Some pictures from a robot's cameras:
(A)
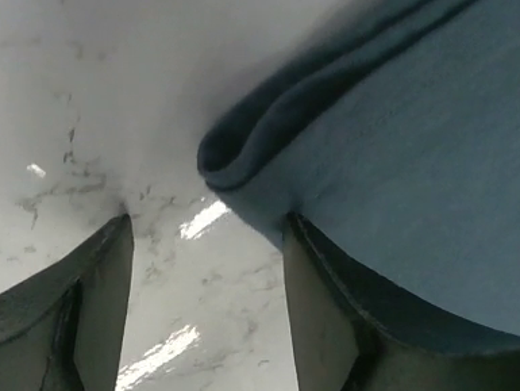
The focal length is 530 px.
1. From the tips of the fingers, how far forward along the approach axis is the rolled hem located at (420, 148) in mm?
18 millimetres.
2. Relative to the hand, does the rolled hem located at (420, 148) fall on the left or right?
Right.
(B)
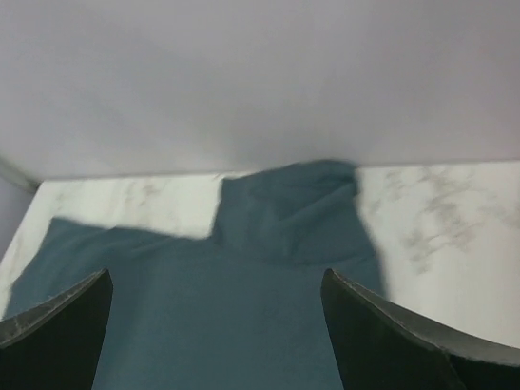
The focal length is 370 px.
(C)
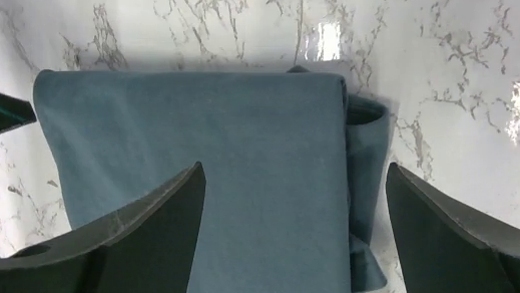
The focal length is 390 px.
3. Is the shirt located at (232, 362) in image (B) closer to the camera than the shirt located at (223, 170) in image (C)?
No.
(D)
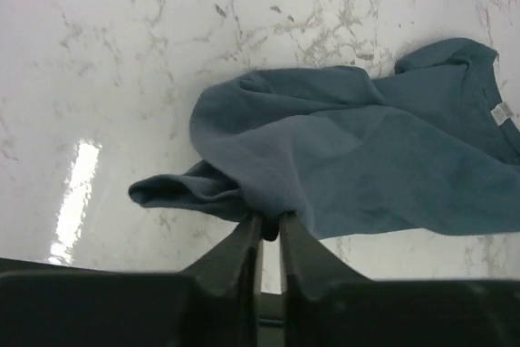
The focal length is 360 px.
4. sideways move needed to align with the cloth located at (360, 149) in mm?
Right 99 millimetres.
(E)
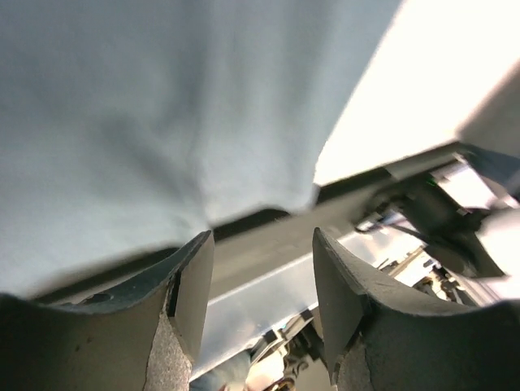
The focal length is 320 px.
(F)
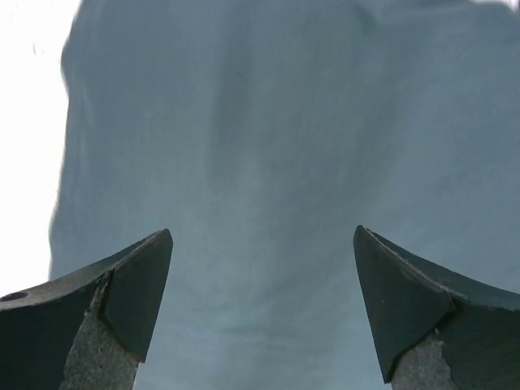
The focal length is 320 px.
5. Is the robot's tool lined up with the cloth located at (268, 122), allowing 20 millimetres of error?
No.
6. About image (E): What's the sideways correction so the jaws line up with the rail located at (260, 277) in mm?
Left 3 millimetres.
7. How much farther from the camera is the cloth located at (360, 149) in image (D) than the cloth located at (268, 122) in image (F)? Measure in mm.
115 millimetres.
